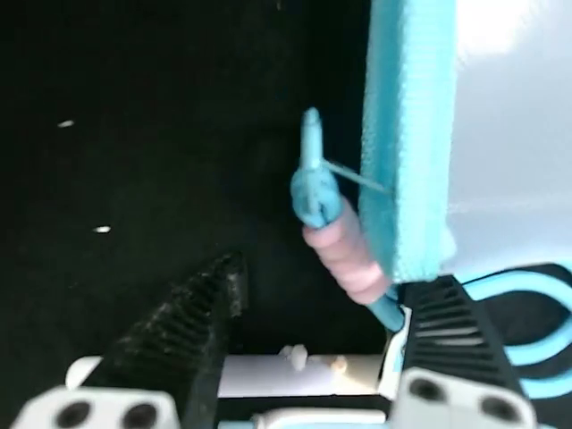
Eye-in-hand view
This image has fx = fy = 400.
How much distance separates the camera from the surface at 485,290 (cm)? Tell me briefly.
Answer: The surface at 485,290 is at a depth of 12.9 centimeters.
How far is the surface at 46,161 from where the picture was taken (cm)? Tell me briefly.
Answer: The z-distance from the camera to the surface at 46,161 is 10.3 centimeters.
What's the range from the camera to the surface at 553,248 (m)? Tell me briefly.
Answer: The range from the camera to the surface at 553,248 is 0.133 meters.
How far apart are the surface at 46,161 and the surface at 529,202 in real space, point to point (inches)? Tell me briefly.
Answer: The distance from the surface at 46,161 to the surface at 529,202 is 5.5 inches.
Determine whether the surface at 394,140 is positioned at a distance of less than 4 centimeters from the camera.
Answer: no
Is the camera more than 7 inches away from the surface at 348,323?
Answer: no
